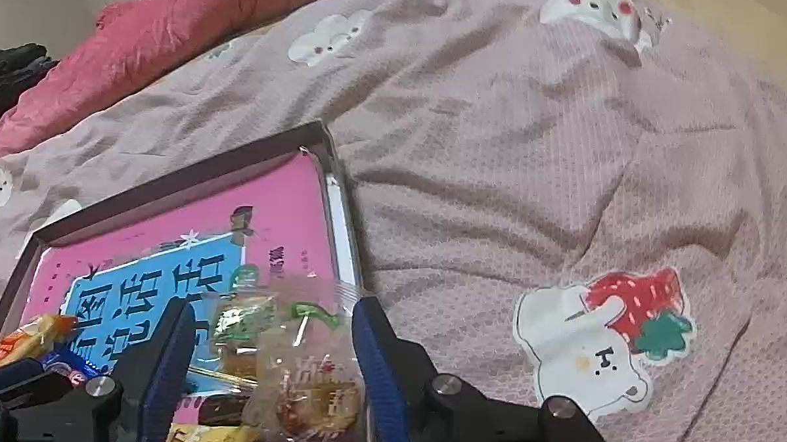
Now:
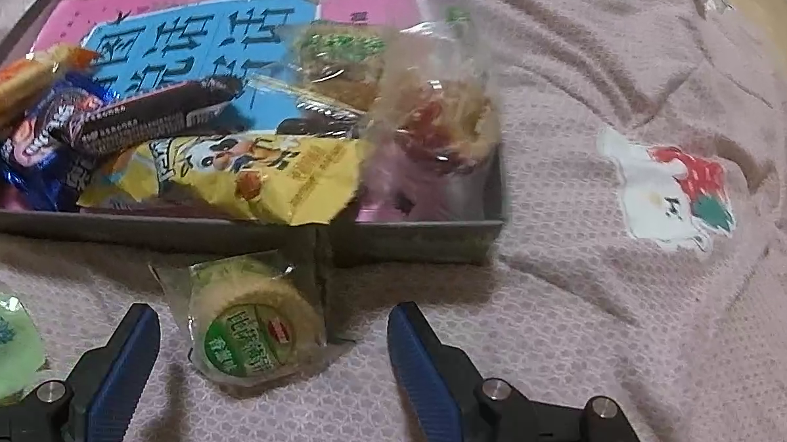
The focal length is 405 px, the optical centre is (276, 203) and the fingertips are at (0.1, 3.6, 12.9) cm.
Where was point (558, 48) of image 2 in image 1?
[466, 227]
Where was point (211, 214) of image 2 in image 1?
out of view
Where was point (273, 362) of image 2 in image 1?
out of view
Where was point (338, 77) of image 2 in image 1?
[245, 352]
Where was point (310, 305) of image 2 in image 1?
out of view
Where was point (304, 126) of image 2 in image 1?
[218, 406]
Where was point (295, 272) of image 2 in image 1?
out of view
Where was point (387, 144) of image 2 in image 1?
[268, 428]
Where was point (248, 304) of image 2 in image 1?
out of view
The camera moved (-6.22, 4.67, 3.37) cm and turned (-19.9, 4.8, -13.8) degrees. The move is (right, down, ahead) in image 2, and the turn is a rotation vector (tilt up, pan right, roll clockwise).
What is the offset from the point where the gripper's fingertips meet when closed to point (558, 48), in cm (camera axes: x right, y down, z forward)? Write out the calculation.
In image 1: (466, 227)
Lens distortion: too large to triangulate
Estimated depth ~ 16.0 cm
Right of the camera ~ 14.5 cm
Down from the camera ~ -8.0 cm
From the fingertips = (right, down, depth) - fingertips = (14.5, -8.0, 16.0) - (0.1, 3.6, 12.9) = (14.4, -11.6, 3.1) cm
Between the fingers? no
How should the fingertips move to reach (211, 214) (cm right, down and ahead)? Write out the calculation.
In image 1: out of view, so can't triangulate
Estimated depth ~ 12.3 cm
Right of the camera = (x - centre x) * depth / focal length = (211 - 276) * 12.3 / 405 = -2.0 cm
Down from the camera = (y - centre y) * depth / focal length = (214 - 203) * 12.3 / 405 = 0.3 cm
From the fingertips = (right, down, depth) - fingertips = (-2.0, 0.3, 12.3) - (0.1, 3.6, 12.9) = (-2.1, -3.3, -0.6) cm
Between the fingers? no
